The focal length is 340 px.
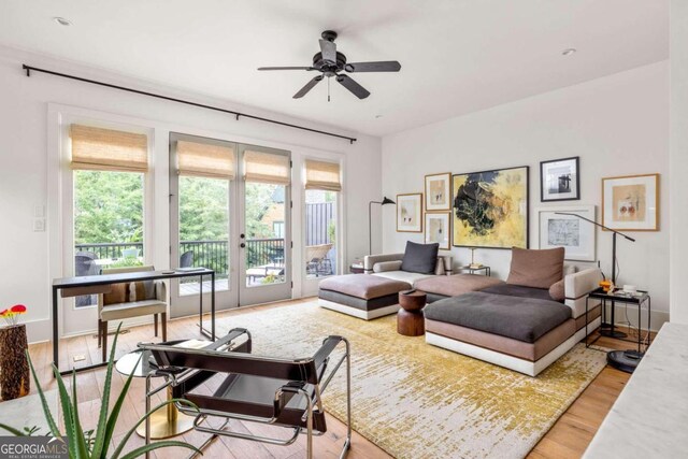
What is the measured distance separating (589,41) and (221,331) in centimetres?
470

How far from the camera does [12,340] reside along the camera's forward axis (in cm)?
237

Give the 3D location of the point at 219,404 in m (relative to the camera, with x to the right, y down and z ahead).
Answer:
(-0.58, 0.82, 1.58)

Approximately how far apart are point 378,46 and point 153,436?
11.5 ft

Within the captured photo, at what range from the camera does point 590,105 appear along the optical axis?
4023 mm

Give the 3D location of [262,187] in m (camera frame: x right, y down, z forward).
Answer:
(-1.22, -0.63, 5.11)

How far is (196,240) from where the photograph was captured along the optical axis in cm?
450

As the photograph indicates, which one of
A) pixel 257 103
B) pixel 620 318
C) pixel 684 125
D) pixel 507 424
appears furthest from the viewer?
pixel 257 103

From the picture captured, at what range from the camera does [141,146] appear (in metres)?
4.02

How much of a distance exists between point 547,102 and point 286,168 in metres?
3.71

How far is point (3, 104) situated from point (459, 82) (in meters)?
4.75

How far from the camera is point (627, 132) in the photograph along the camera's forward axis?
3775mm

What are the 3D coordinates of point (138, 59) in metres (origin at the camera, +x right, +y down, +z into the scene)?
(-2.12, -1.75, 3.48)

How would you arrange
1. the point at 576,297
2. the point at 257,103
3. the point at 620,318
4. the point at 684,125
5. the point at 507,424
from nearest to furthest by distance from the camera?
the point at 684,125 → the point at 507,424 → the point at 576,297 → the point at 620,318 → the point at 257,103

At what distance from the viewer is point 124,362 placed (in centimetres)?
209

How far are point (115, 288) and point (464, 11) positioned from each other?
3.95m

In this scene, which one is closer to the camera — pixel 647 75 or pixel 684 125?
pixel 684 125

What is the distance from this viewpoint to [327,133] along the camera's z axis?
5.78 m

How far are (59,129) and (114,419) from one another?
395cm

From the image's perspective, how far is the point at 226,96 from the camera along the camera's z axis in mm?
4480

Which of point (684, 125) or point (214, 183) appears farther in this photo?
point (214, 183)

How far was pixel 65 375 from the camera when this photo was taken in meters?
2.79
